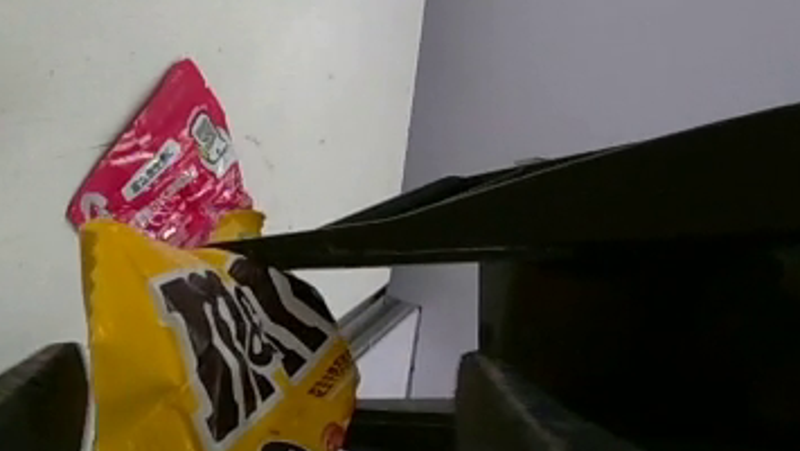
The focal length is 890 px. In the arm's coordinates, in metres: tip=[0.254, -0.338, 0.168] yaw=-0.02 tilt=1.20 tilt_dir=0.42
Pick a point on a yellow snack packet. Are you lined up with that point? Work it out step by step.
Yellow snack packet: at (221, 366)
Spot straight below the gripper: (266, 367)
Offset right in the picture ~ -0.017 m
Offset up in the picture ~ 0.011 m
Picture right, in the arm's axes = (cos(yaw), sin(yaw)) = (cos(-0.02), sin(-0.02)) = (1.000, -0.020)
Picture up, in the arm's axes = (-sin(yaw), cos(yaw)) = (0.020, 1.000)
Move = offset right * picture right + offset up * picture up = -0.017 * (1.000, -0.020) + 0.011 * (0.020, 1.000) = (-0.017, 0.011) m
Goal = tip + move = (0.254, -0.338) + (-0.017, 0.011) = (0.237, -0.327) m
Distance to move = sqrt((-0.017)**2 + 0.011**2) = 0.02025 m
Lined up (within 0.02 m)? 0.02025 >= 0.02, so no
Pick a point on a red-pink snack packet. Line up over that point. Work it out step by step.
Red-pink snack packet: at (167, 179)
Spot straight below the gripper: (266, 367)
Offset right in the picture ~ 0.173 m (measured parallel to the ground, though from here the point appears left of the landing spot)
Offset up in the picture ~ -0.050 m (measured parallel to the ground, though from here the point appears above the landing spot)
Picture right, in the arm's axes = (cos(yaw), sin(yaw)) = (cos(-0.02), sin(-0.02)) = (1.000, -0.020)
Picture up, in the arm's axes = (-sin(yaw), cos(yaw)) = (0.020, 1.000)
Move = offset right * picture right + offset up * picture up = 0.173 * (1.000, -0.020) + (-0.050) * (0.020, 1.000) = (0.172, -0.053) m
Goal = tip + move = (0.254, -0.338) + (0.172, -0.053) = (0.426, -0.391) m
Distance to move = sqrt(0.172**2 + (-0.053)**2) = 0.180 m
Already lined up (within 0.02 m)? 0.180 >= 0.02, so no
